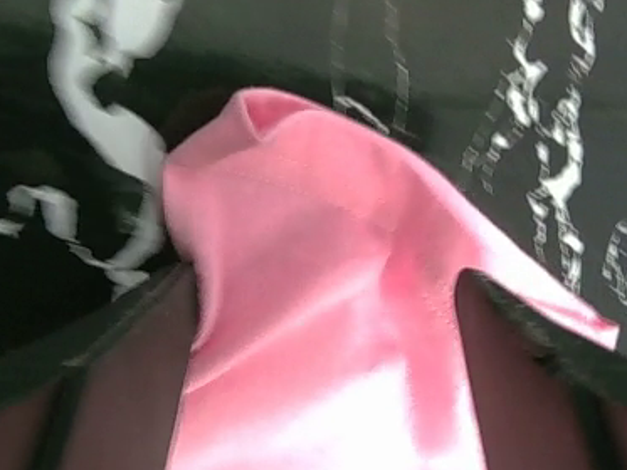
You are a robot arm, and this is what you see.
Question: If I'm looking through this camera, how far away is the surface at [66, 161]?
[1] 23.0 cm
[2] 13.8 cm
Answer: [2] 13.8 cm

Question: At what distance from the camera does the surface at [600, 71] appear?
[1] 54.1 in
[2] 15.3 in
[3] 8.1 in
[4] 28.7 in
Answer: [3] 8.1 in

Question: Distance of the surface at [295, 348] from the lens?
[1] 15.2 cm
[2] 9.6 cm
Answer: [1] 15.2 cm

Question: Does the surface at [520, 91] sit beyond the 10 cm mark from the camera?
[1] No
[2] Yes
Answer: [2] Yes

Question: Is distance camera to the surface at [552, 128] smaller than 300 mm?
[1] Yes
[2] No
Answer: [1] Yes

